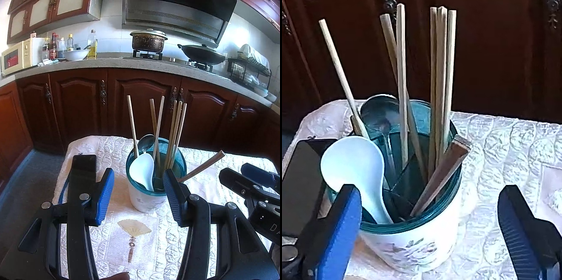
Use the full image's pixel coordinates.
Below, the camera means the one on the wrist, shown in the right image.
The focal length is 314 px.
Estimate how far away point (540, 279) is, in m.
0.070
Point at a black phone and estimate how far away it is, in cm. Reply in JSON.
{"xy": [297, 190], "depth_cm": 40.2}
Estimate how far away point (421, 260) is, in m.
0.276
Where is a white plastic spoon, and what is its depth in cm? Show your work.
Position in the image: (354, 165)
Edges: (328, 186), (384, 178)
Apparent span = sqrt((384 - 328)^2 + (186 - 178)^2) = 57 px
Actual span: about 5.0 cm
Distance from the camera = focal length * actual span / apparent span = 314 * 5.0 / 57 = 27.5 cm
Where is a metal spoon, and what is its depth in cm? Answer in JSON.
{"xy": [379, 111], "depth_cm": 29.0}
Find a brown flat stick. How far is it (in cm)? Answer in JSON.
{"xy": [442, 177], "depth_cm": 17.3}
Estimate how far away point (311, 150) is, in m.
0.451
